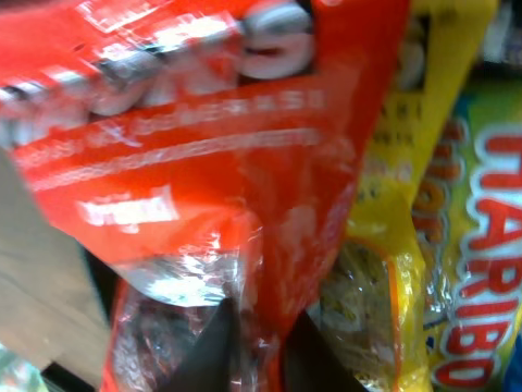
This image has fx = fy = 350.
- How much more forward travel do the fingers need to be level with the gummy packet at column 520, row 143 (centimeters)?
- Approximately 2.4 centimeters.
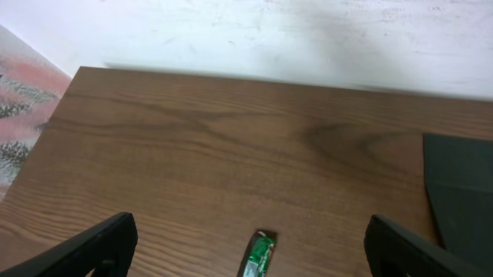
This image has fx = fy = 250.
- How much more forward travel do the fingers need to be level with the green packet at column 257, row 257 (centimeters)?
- Approximately 15.1 centimeters.
